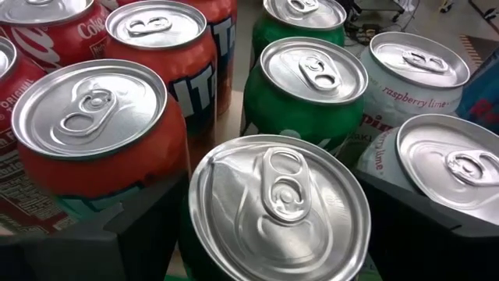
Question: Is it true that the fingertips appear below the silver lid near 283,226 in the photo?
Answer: no

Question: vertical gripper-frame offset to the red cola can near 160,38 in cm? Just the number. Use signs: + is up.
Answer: 5.8

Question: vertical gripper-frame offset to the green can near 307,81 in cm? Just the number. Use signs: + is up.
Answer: 3.9

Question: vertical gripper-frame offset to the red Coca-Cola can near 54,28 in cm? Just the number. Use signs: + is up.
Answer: 6.4

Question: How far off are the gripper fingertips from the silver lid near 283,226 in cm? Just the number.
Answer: 4.1

